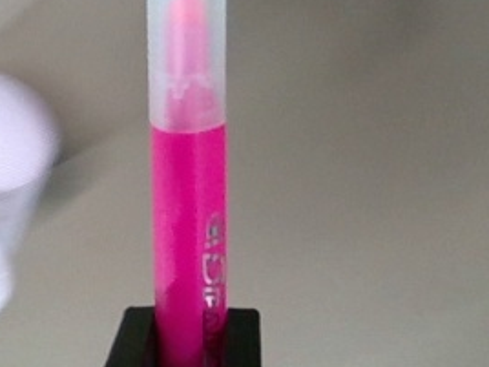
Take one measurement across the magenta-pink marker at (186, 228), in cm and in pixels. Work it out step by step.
True size ~ 1.5 cm
Opposite edges: (152, 229), (227, 228)
Apparent size = sqrt((227 - 152)**2 + (229 - 228)**2) = 75 px
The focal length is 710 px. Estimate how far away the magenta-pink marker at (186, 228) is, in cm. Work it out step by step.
Depth = focal length * true size / apparent size = 710 * 1.5 / 75 = 14.2 cm
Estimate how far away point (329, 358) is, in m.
0.479
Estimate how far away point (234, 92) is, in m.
0.355
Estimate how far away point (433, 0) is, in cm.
31.8
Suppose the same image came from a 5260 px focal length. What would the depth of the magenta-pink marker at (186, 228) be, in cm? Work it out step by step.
Depth = focal length * true size / apparent size = 5260 * 1.5 / 75 = 105.2 cm
